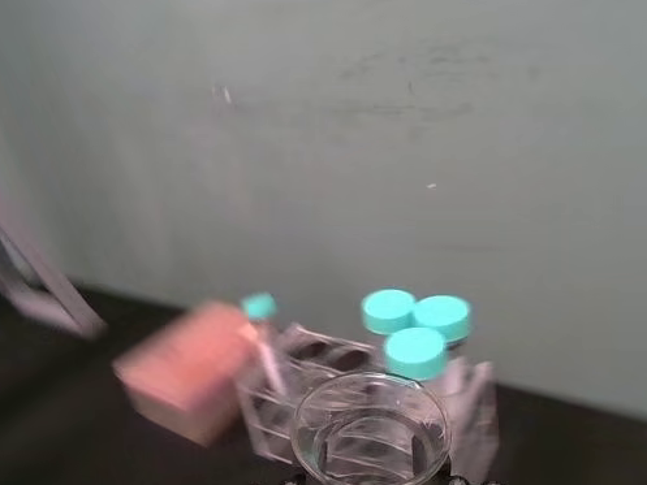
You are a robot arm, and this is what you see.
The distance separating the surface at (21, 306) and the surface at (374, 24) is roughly 58.5 cm.
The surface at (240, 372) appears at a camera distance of 43.1 cm.
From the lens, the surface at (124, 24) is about 85.6 cm away.
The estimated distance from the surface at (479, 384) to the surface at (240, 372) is 20.3 cm.
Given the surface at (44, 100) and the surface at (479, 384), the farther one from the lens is the surface at (44, 100).
